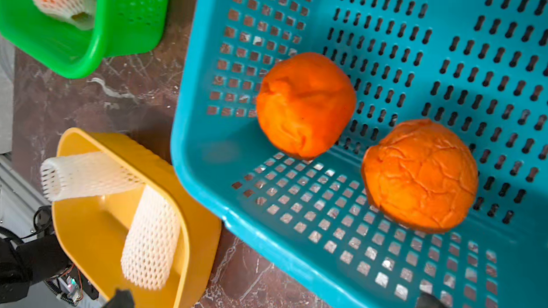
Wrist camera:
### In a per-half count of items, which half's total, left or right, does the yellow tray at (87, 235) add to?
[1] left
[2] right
1

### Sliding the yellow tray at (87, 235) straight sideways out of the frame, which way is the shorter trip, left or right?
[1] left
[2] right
1

